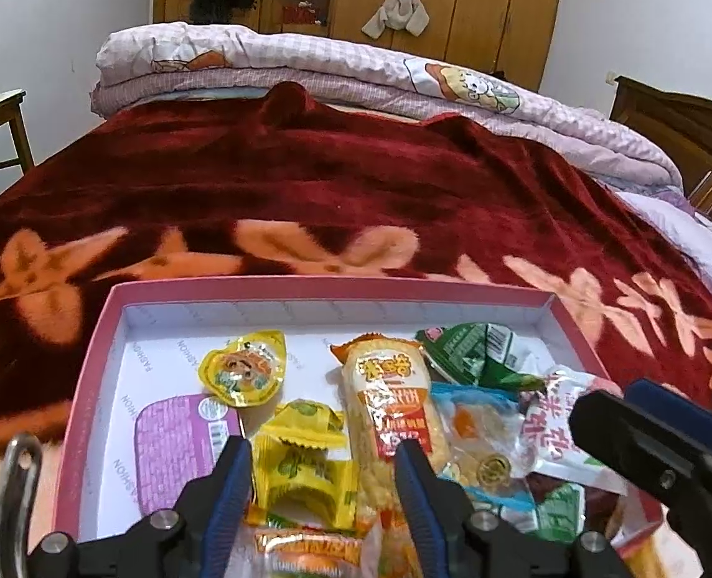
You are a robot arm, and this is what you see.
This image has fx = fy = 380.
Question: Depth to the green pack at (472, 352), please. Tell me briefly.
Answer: Somewhere near 18.1 cm.

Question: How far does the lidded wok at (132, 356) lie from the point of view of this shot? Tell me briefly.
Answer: I can't answer that: there isn't a lidded wok in the photo.

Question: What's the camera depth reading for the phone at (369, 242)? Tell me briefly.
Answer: This photo doesn't show any phone.

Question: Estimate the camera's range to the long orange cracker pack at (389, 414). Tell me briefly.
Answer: 15.7 cm or so.

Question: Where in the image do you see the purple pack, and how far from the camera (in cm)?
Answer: (180, 453), 12.8 cm

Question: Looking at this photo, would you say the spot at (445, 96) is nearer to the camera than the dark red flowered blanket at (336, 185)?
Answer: No

